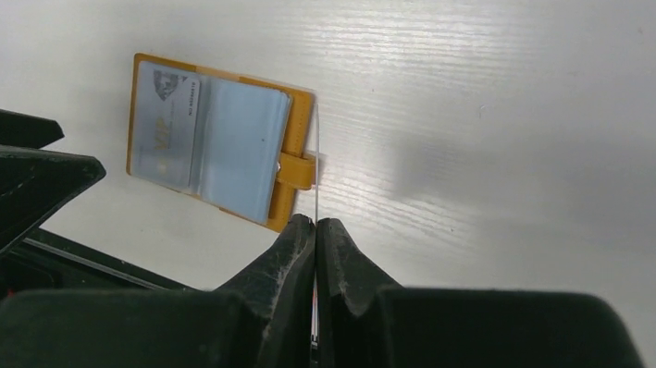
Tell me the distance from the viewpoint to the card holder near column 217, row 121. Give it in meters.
0.296 m
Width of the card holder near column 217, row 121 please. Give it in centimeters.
9.9 cm
